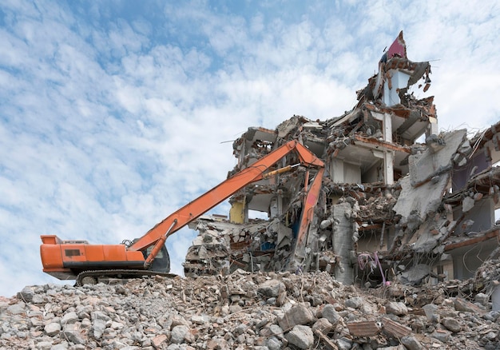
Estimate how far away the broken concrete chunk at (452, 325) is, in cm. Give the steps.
Opposite edges: (441, 319), (461, 329)
Physical span ≈ 32.5 cm
Span in the image = √((461 - 441)² + (329 - 319)²) = 22 px
Focal length ≈ 450 px
Depth = focal length · physical span / span in the image = 450 · 32.5 / 22 = 664.8 cm
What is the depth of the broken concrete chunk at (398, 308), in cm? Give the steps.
Opposite edges: (385, 308), (407, 309)
Physical span ≈ 35.6 cm
Span in the image = √((407 - 385)² + (309 - 308)²) = 22 px
Depth = focal length · physical span / span in the image = 450 · 35.6 / 22 = 728.2 cm
